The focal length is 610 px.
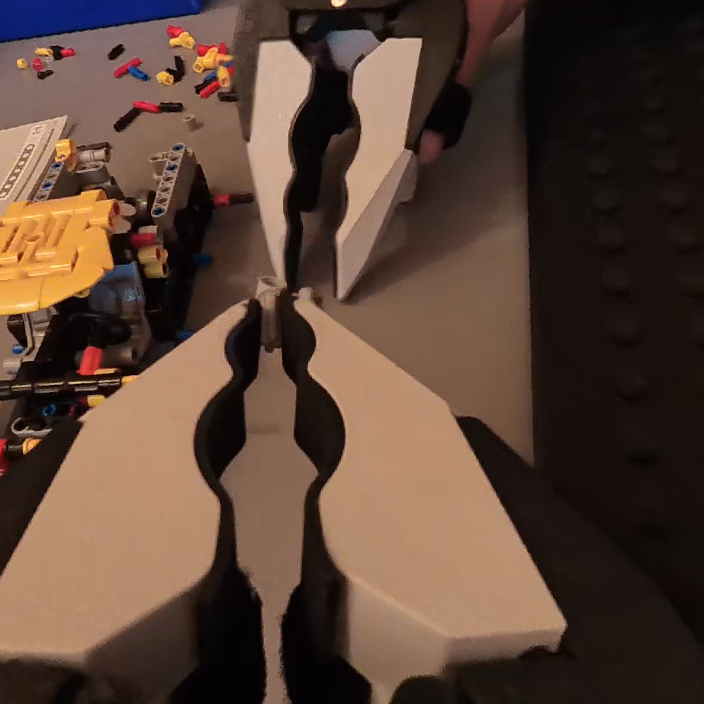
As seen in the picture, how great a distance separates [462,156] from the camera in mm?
317

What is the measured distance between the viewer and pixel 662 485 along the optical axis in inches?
7.05

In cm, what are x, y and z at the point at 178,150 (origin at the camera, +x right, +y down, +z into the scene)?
(-8.5, -9.7, 29.0)

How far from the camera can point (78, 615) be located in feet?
0.208

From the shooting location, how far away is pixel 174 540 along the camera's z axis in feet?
0.240

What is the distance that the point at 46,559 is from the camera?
6.9 cm

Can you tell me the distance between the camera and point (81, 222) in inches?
8.58

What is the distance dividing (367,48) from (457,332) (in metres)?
0.125

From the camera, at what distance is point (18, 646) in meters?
0.060

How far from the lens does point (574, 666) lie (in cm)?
6.6

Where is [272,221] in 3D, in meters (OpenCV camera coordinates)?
(-0.035, -0.055, 0.258)

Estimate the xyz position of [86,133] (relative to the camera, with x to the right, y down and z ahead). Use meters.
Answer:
(-0.179, -0.146, 0.393)

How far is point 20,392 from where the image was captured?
0.667 ft
